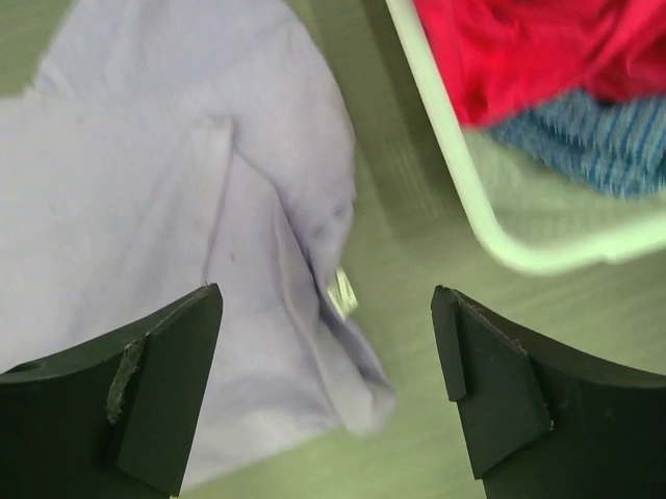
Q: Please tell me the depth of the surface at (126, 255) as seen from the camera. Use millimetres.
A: The surface at (126, 255) sits about 308 millimetres away.
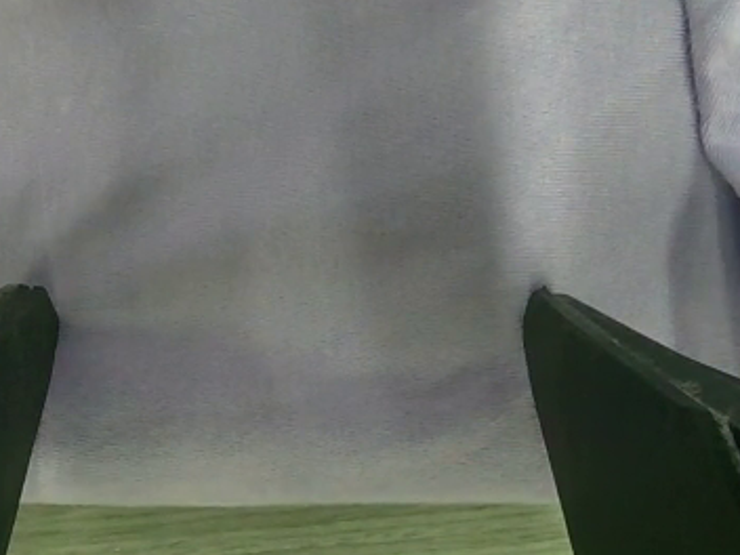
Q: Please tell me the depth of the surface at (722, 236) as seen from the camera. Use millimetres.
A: The surface at (722, 236) sits about 150 millimetres away.
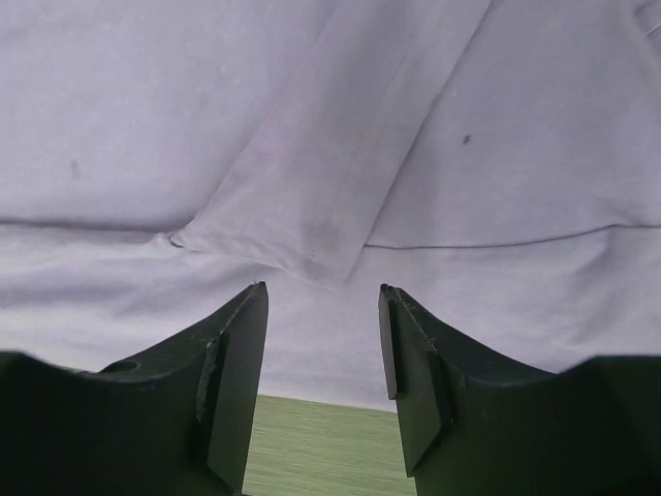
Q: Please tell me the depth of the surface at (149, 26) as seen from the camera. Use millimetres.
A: The surface at (149, 26) sits about 188 millimetres away.
